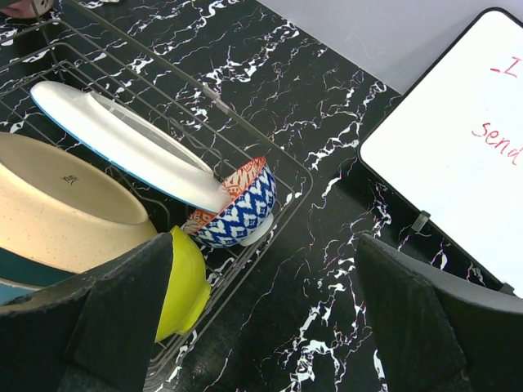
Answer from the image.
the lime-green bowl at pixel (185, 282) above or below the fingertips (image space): below
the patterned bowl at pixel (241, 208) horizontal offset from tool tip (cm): 1.9 left
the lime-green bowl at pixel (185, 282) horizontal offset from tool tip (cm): 6.3 left
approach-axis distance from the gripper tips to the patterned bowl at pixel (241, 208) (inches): 3.9
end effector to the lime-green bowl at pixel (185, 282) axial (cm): 3.5
